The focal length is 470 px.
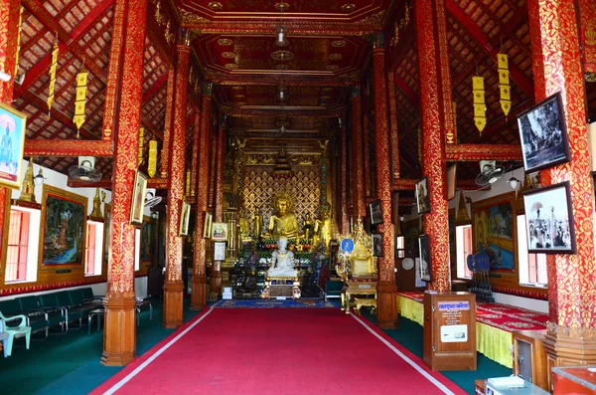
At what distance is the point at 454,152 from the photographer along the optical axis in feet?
22.0

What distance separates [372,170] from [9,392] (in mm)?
13082

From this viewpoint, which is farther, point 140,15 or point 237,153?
point 237,153

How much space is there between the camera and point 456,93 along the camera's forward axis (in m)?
10.1

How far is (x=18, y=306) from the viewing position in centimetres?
799

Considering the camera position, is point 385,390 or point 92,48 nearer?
point 385,390

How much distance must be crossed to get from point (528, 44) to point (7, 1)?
7.43 meters

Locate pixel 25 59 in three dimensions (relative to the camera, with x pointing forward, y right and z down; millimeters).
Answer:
(7469, -4376, -2216)

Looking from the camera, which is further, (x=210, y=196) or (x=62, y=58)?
(x=210, y=196)

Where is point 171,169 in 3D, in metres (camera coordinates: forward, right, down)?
(9.51, -2.59, -0.57)

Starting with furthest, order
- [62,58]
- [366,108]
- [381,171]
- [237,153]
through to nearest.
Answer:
[237,153]
[366,108]
[381,171]
[62,58]

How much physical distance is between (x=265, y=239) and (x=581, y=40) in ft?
51.2

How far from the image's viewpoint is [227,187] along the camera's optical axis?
19.0 metres

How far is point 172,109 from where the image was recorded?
9.92 meters

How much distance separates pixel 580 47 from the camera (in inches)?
171

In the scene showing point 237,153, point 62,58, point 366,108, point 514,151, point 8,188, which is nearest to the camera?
point 8,188

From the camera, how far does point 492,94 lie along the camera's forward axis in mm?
9305

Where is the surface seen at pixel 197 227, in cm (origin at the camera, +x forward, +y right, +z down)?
(1255, -272, 80)

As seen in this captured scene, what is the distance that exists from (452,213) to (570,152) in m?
9.48

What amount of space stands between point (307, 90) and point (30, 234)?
908 centimetres

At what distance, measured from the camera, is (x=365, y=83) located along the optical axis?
43.2ft

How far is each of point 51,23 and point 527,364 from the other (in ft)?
25.3

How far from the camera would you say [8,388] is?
4.94 m
